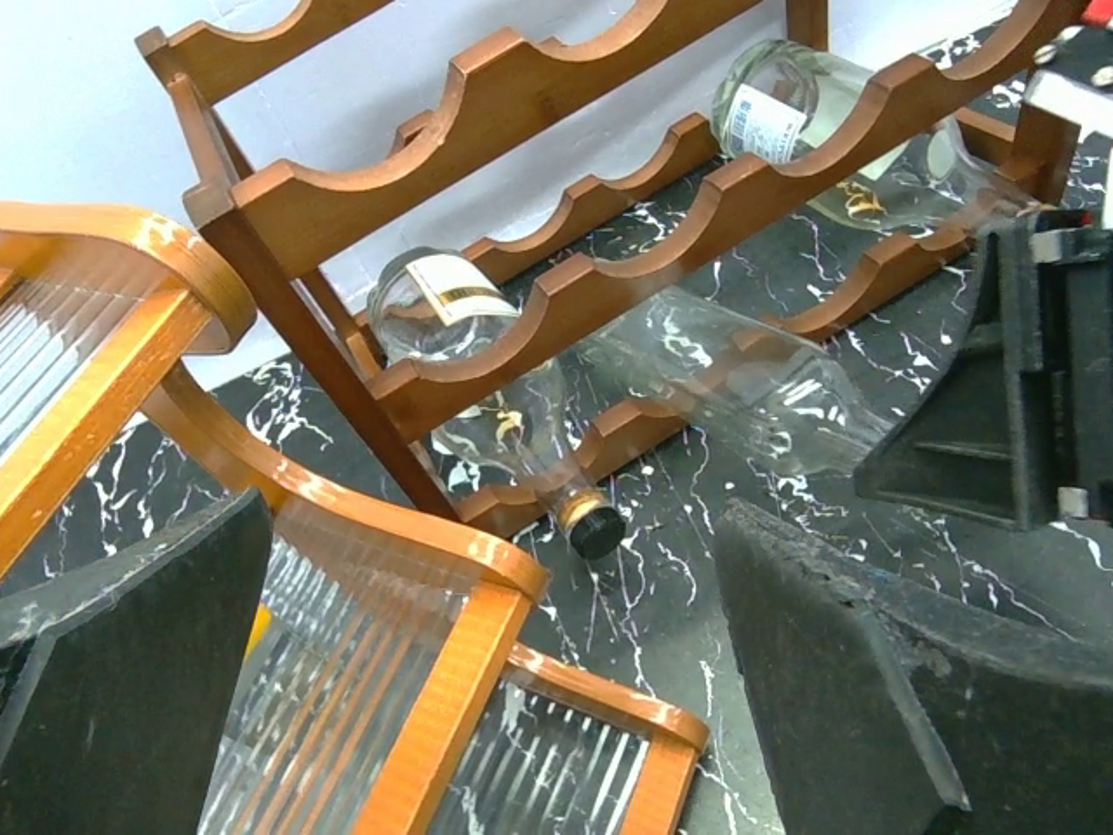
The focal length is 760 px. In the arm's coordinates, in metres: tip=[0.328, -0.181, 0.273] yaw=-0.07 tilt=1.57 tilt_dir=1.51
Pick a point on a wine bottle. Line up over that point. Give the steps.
Wine bottle: pixel (748, 381)
Spot straight below the gripper: (660, 799)
Gap right in the picture ≈ 0.075 m
Gap up in the picture ≈ 0.182 m
Picture right, in the arm's axes = (cos(yaw), sin(yaw)) = (cos(-0.07), sin(-0.07)) = (0.998, -0.070)
Picture up, in the arm's axes = (-sin(yaw), cos(yaw)) = (0.070, 0.998)
Move = gap right · picture right + gap up · picture up = 0.075 · (0.998, -0.070) + 0.182 · (0.070, 0.998) = (0.088, 0.176) m
New position = tip + move = (0.328, -0.181) + (0.088, 0.176) = (0.416, -0.005) m
Length of the move = √(0.088² + 0.176²) = 0.197 m
Already lined up (within 0.02 m)? 0.197 ≥ 0.02, so no
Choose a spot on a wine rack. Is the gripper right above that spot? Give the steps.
Wine rack: pixel (279, 216)
Spot straight below the gripper: (660, 799)
Gap right in the picture ≈ -0.081 m
Gap up in the picture ≈ 0.143 m
Picture right, in the arm's axes = (cos(yaw), sin(yaw)) = (cos(-0.07), sin(-0.07)) = (0.998, -0.070)
Picture up, in the arm's axes = (-sin(yaw), cos(yaw)) = (0.070, 0.998)
Move = gap right · picture right + gap up · picture up = -0.081 · (0.998, -0.070) + 0.143 · (0.070, 0.998) = (-0.071, 0.148) m
New position = tip + move = (0.328, -0.181) + (-0.071, 0.148) = (0.257, -0.033) m
Length of the move = √((-0.071)² + 0.148²) = 0.164 m
Lined up (within 0.02 m)? 0.164 ≥ 0.02, so no
